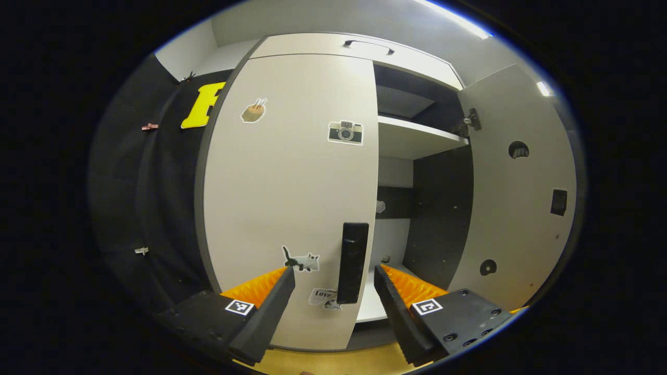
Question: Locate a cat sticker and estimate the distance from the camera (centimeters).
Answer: [301, 259], 21.3 cm

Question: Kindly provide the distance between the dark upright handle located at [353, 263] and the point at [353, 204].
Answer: 8.6 cm

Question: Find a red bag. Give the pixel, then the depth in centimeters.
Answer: I'd need a view that shows the red bag, and this one doesn't.

